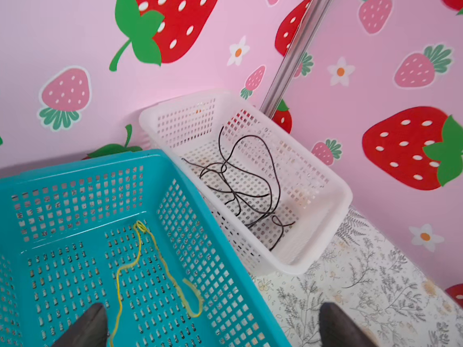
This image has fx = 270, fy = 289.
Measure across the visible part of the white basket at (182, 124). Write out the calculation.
Real span ≈ 36.4 cm
Edge pixels: (193, 94), (320, 256)
Apparent span = √((320 − 193)² + (256 − 94)²) = 206 px
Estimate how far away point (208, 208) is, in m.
0.375
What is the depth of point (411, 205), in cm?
61.4
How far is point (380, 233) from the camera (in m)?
0.616
